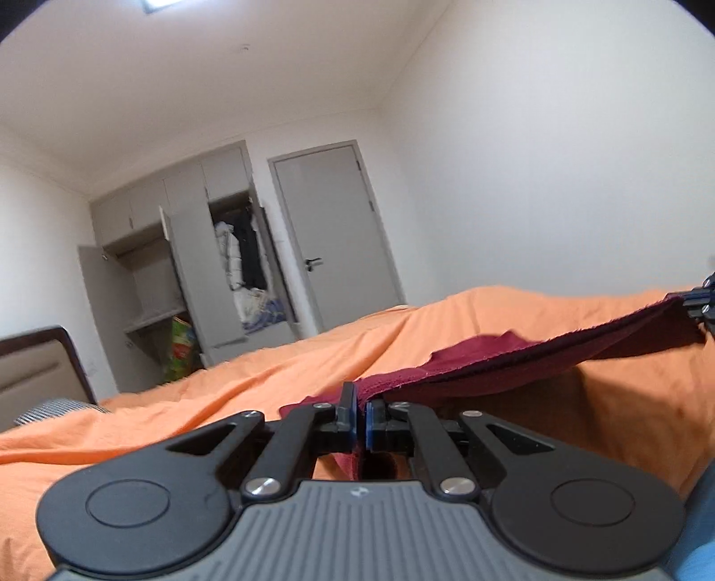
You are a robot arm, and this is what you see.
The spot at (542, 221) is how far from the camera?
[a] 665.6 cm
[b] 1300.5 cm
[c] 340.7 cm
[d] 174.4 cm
d
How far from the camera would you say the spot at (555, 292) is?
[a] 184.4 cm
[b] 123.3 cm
a
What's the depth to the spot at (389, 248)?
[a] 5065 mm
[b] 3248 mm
b
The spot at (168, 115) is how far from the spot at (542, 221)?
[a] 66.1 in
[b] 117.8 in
b
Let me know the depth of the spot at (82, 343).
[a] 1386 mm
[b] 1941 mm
b
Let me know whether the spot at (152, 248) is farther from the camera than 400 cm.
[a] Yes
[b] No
b
